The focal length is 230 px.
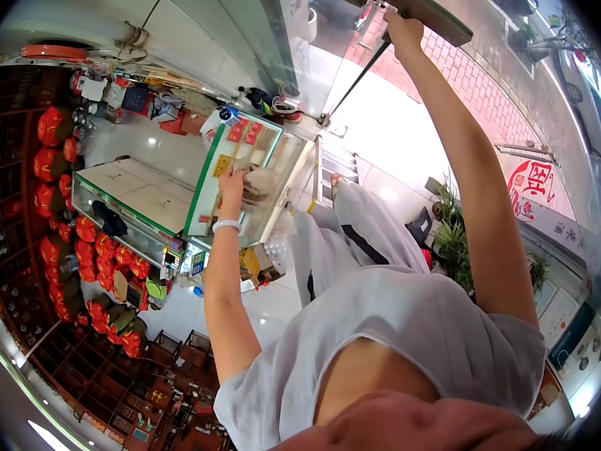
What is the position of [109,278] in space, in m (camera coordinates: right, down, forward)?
(-2.533, 0.711, 2.231)

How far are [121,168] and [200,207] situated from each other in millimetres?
1275

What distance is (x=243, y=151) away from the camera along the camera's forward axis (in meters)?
1.406

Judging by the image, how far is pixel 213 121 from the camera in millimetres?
1740

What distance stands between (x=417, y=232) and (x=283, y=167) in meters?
1.483

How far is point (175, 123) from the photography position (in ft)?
6.147

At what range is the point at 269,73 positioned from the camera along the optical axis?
4.664ft

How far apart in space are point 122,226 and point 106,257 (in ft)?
4.162

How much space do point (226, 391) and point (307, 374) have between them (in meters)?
0.099

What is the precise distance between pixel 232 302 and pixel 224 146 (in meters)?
1.184

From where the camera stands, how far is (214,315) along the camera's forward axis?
1.084 ft

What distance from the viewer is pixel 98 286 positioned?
212.2 centimetres

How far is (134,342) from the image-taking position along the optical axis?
2406 millimetres

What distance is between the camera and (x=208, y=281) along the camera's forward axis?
14.72 inches

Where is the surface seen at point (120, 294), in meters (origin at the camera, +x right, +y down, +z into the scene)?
(-2.260, 0.889, 2.167)

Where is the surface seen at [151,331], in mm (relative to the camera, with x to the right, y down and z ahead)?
(-2238, 1621, 2683)

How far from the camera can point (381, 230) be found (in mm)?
582

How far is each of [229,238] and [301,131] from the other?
185.1cm
